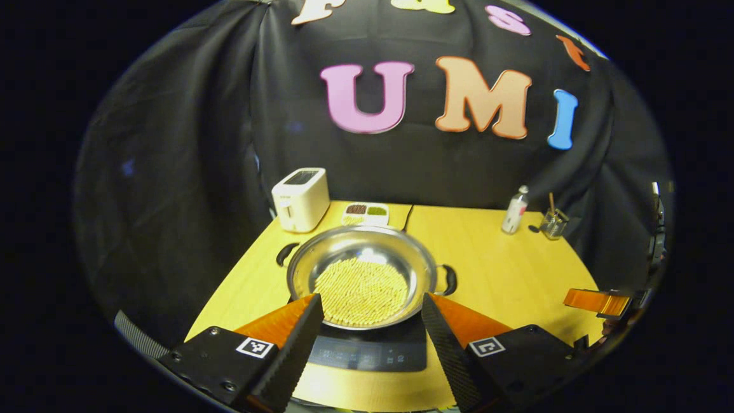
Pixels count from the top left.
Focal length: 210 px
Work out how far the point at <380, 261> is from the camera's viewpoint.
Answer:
roughly 443 mm
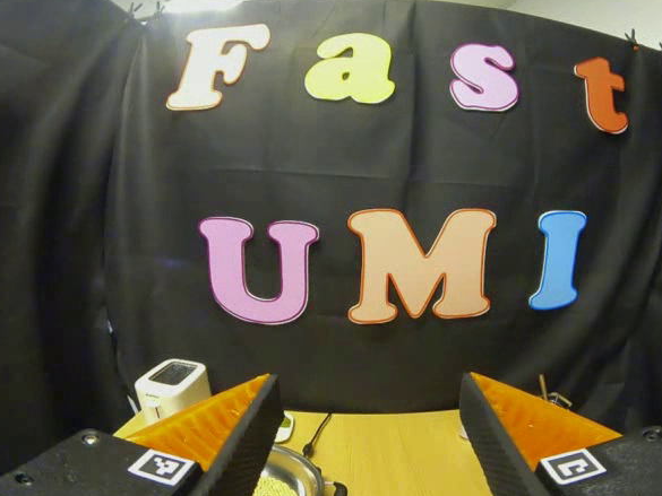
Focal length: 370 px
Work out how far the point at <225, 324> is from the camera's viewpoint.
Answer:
roughly 893 mm
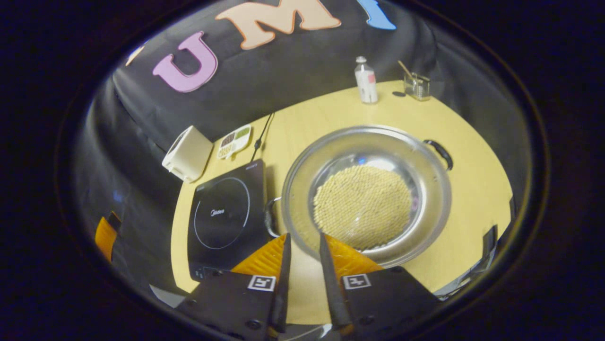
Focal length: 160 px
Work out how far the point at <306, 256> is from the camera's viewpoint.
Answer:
roughly 244 mm
